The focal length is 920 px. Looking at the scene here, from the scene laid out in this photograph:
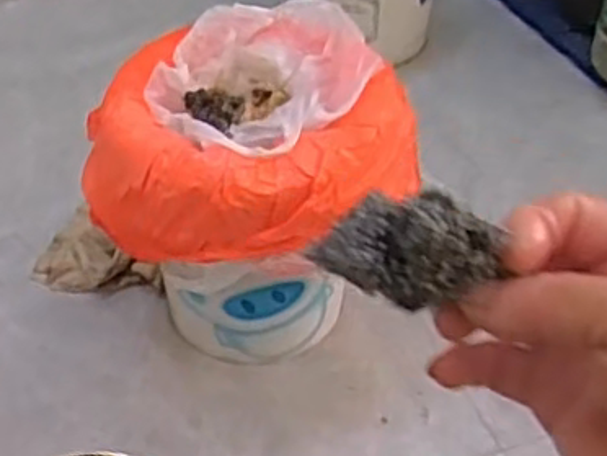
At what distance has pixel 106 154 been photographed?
0.786 meters

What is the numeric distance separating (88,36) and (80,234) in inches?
16.21

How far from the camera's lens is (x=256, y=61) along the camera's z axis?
0.863 meters

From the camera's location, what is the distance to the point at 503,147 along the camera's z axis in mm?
1199

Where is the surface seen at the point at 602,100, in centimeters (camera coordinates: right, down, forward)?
(37.6, -16.1, 124.7)

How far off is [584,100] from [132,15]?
0.634 metres

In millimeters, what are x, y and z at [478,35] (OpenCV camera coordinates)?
(243, -273, 1370)

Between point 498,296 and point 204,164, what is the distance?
0.452 meters

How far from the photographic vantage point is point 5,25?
137.4cm

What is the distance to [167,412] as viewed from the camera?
86.4cm

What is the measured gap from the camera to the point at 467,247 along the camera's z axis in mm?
288

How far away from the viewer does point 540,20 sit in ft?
4.495

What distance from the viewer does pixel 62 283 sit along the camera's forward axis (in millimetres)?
988

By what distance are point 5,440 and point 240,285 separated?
0.893 feet

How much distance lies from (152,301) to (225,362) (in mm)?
119

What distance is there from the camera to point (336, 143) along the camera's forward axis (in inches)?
29.23

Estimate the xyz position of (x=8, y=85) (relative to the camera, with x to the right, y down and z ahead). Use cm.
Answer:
(-41.6, -20.0, 125.9)

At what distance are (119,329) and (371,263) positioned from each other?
70.0 cm
